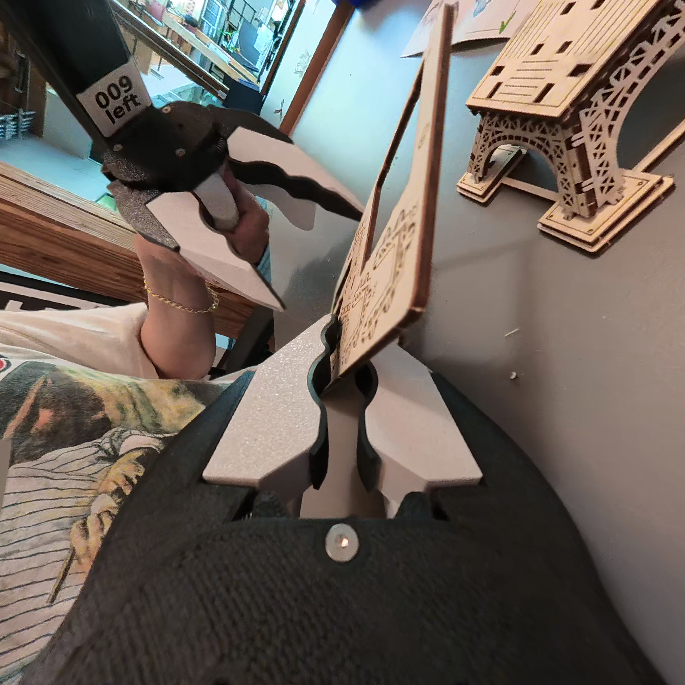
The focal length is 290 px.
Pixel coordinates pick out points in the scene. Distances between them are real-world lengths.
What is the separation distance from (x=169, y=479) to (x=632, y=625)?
110 mm

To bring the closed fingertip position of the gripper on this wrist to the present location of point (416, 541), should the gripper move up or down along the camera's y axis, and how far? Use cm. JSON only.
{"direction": "down", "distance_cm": 4.9}

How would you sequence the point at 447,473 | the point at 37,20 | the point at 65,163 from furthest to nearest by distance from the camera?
1. the point at 65,163
2. the point at 37,20
3. the point at 447,473

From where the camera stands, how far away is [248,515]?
0.197 ft

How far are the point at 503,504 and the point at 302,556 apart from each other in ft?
0.136

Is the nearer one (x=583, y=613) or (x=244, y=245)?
(x=583, y=613)

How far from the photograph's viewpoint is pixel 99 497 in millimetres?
216

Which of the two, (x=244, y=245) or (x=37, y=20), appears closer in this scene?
(x=37, y=20)

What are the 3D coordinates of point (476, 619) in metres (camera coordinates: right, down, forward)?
(0.019, 0.040, 0.041)

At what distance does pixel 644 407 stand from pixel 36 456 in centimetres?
34.0

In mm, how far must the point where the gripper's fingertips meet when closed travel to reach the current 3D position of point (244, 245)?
124

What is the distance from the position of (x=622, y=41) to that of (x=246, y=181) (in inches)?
7.05

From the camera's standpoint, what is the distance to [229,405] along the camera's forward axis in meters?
0.082

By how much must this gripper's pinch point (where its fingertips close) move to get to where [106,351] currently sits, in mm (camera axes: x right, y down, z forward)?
(-246, 24, 146)

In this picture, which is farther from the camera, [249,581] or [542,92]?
[542,92]

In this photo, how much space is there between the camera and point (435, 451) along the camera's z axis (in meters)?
0.069

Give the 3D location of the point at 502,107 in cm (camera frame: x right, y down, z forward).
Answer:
(5.5, -8.1, 9.9)

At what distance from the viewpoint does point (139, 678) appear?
3.7 centimetres

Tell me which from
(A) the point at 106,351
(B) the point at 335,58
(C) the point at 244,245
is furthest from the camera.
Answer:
(B) the point at 335,58

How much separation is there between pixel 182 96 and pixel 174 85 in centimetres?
20.7

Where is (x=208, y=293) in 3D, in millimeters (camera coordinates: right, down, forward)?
(-140, -51, 300)

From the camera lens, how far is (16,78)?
11.214ft

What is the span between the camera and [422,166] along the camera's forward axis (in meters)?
0.060

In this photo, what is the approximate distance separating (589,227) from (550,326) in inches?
1.32

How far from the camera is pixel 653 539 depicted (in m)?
0.067

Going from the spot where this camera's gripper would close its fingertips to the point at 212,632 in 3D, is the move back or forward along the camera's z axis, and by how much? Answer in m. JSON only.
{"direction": "back", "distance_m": 0.112}

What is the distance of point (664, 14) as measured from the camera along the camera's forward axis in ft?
0.237
